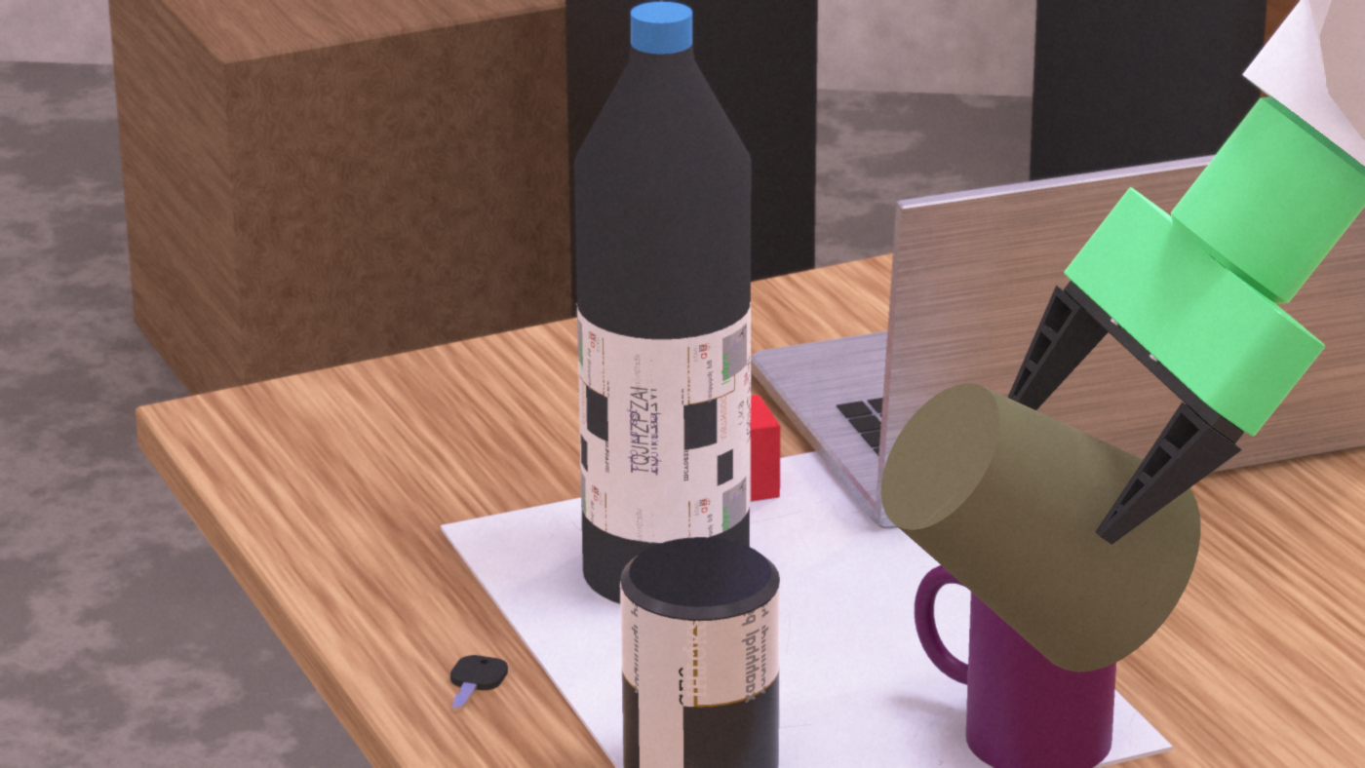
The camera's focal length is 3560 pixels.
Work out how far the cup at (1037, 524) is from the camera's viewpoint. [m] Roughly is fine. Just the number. 1.3
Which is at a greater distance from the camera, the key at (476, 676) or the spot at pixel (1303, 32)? key at (476, 676)
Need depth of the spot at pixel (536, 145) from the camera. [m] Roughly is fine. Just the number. 3.9
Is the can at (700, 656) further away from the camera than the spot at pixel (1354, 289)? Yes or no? no
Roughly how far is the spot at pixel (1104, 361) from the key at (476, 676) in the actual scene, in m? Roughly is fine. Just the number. 0.4
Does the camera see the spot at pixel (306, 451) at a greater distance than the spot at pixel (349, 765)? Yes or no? no
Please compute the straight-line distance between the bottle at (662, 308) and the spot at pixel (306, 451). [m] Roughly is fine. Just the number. 0.3
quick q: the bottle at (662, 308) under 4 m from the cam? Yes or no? yes
